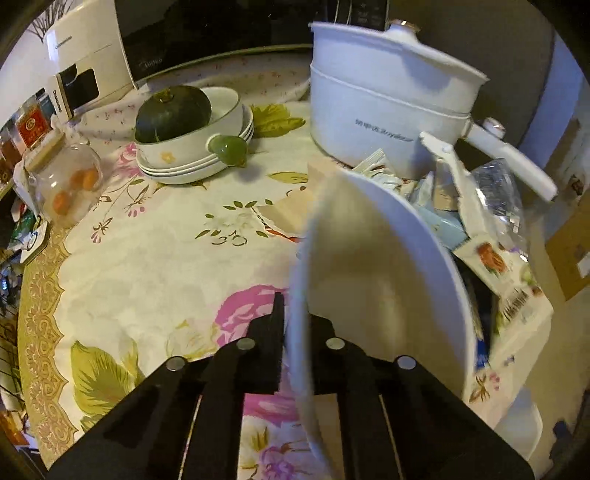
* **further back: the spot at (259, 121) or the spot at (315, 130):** The spot at (259, 121).
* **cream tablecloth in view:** Yes.
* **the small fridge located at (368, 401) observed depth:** Not found.
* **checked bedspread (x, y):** No checked bedspread in view.
